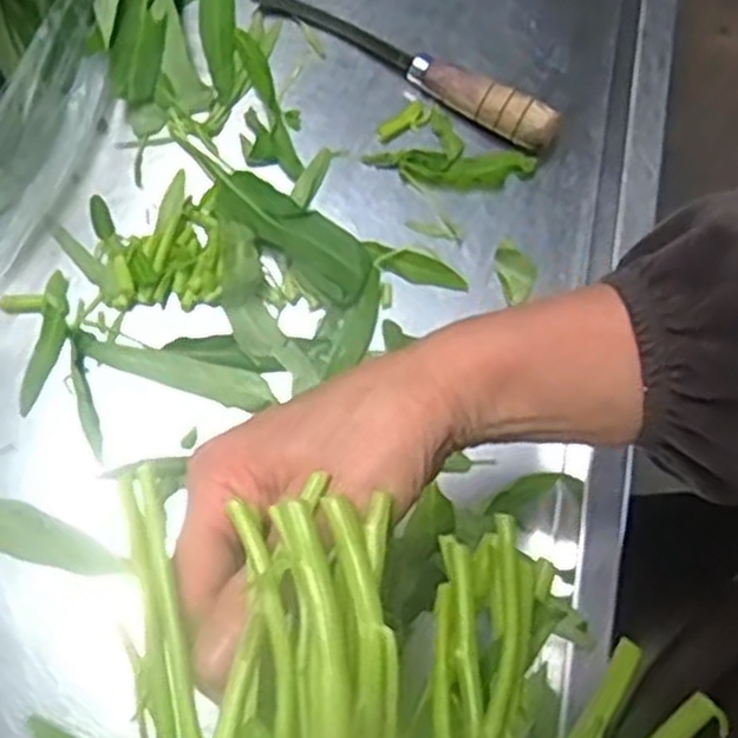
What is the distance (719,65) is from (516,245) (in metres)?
1.20

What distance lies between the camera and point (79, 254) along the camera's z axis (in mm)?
530

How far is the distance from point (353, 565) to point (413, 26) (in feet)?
1.38

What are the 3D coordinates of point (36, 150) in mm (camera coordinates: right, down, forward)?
(-196, -129, 517)

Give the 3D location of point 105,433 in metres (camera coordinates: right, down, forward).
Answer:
(-0.145, 0.035, 0.492)

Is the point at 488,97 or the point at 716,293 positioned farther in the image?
the point at 488,97

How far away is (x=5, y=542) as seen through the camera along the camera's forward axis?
48.8 centimetres

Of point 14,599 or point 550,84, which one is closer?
point 14,599

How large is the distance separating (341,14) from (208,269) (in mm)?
203

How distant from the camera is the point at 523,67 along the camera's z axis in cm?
57.3

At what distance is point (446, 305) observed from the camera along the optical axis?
1.736ft

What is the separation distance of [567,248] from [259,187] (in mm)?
187

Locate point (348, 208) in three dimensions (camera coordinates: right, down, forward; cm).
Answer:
(-1.2, -9.7, 54.0)

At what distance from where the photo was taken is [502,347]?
302 mm

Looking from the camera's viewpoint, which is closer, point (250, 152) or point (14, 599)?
point (14, 599)

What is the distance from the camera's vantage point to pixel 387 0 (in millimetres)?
581

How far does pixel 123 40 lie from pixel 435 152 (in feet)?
0.67

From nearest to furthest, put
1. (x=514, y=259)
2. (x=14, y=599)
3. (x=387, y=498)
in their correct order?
1. (x=387, y=498)
2. (x=14, y=599)
3. (x=514, y=259)

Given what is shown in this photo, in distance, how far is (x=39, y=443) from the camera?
19.60 inches

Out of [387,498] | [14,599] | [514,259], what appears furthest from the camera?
[514,259]

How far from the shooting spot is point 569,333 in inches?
11.92

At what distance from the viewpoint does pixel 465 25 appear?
1.909 feet
